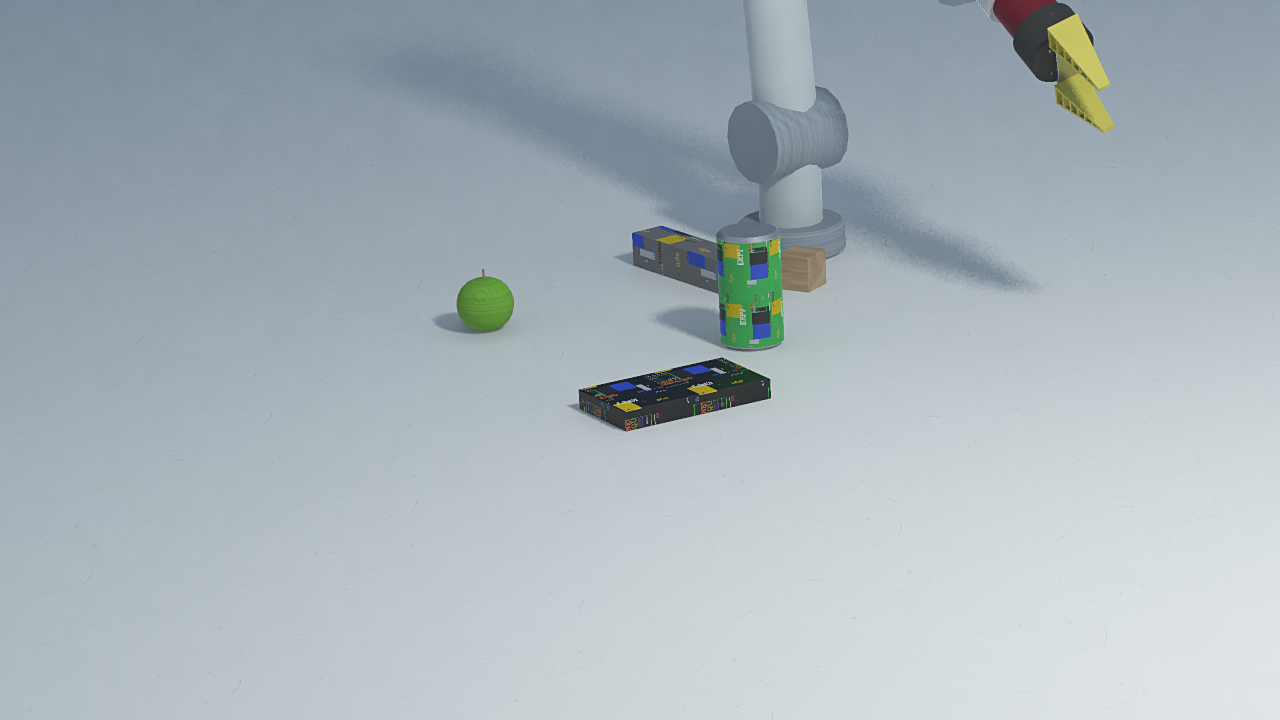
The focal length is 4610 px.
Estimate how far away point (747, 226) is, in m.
4.750
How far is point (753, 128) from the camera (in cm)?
502.4
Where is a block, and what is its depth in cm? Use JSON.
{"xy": [803, 268], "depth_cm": 493.3}
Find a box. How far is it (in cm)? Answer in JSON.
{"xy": [677, 256], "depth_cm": 499.6}
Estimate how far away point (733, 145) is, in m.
5.061
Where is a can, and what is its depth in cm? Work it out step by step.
Pixel: (750, 286)
Opposite edges: (747, 222), (752, 350)
Size in pixels = sqrt((752 - 747)**2 + (350 - 222)**2) = 128 px
True size ~ 13.2 cm
Distance from the camera = focal length * true size / size in pixels = 4610 * 13.2 / 128 = 475.4 cm
